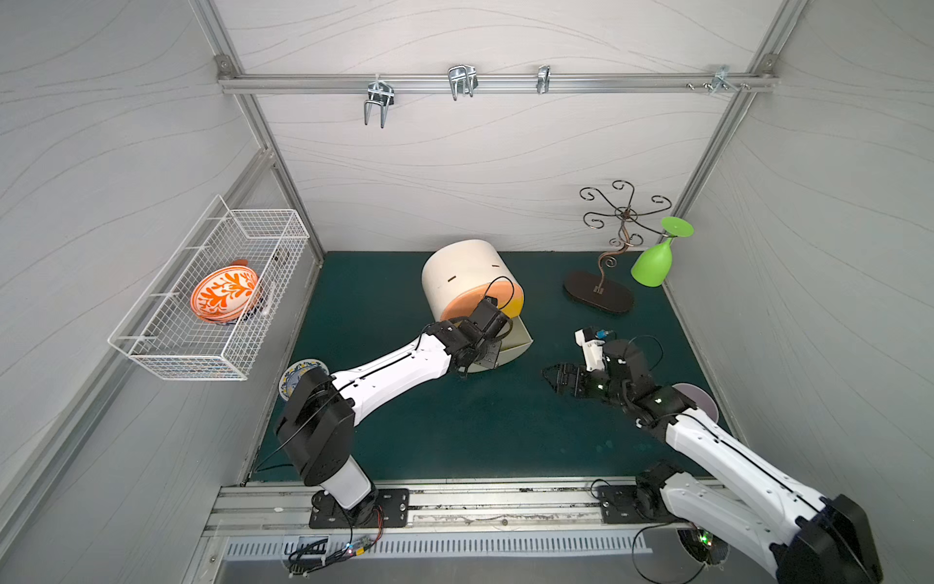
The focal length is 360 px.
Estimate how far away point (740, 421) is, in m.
0.918
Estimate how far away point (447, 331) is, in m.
0.611
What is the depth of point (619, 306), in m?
1.091
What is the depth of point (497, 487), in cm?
78.5
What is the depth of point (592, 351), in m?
0.753
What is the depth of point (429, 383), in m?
0.571
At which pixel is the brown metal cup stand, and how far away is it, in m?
(600, 292), 1.114 m
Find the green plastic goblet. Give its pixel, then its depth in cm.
(649, 269), 89.4 cm
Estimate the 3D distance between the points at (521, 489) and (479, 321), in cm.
41.6
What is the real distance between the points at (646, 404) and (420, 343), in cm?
38.5
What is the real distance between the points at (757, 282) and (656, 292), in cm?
30.4
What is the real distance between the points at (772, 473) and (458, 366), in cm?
45.2
